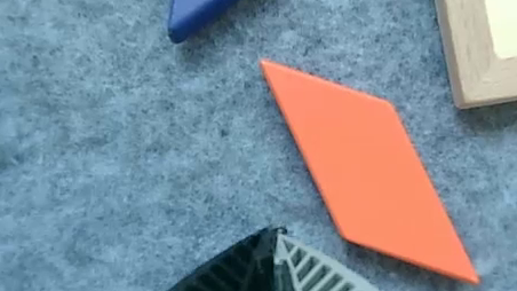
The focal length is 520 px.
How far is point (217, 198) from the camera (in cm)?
13.3
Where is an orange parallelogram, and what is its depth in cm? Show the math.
Position in the image: (368, 171)
Edges: (321, 195), (414, 149)
Apparent size = sqrt((414 - 321)**2 + (195 - 149)**2) = 104 px
Actual size ~ 2.5 cm
Distance from the camera = focal length * actual size / apparent size = 520 * 2.5 / 104 = 12.5 cm
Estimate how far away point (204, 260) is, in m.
0.133
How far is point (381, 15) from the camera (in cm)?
13.3
